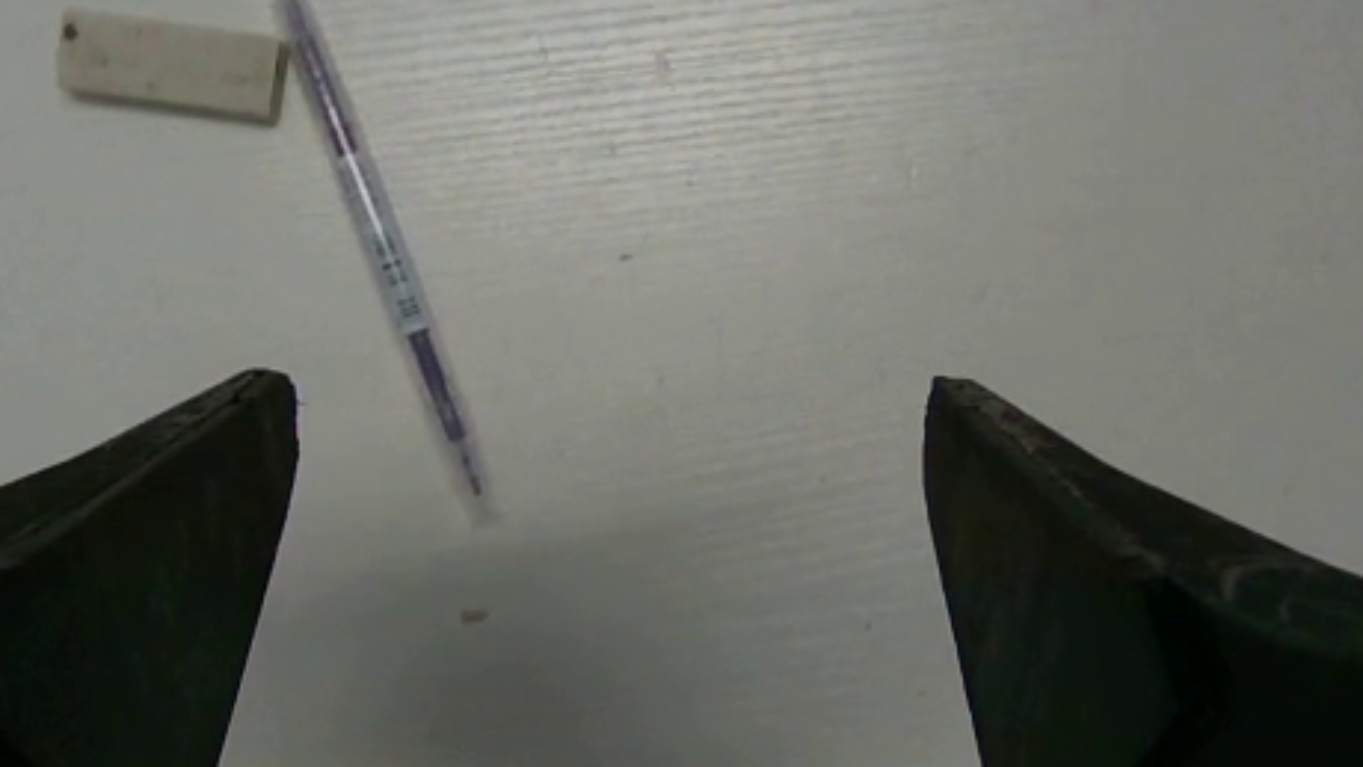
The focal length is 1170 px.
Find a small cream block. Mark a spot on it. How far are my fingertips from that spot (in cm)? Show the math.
Where the fingertips would meet: at (602, 403), depth ≈ 14.9 cm
Small cream block: at (122, 60), depth ≈ 28.9 cm
Ahead = object depth − fingertip depth = 28.9 − 14.9 = 14.0 cm
Right of the fingertips ≈ -12.5 cm
Down from the fingertips ≈ -6.9 cm
Distance = √(ahead² + right² + down²) = √(14.0² + (-12.5)² + (-6.9)²) = 20.0 cm
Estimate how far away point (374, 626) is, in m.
0.30
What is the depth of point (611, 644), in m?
0.30
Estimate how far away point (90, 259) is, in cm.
29.7
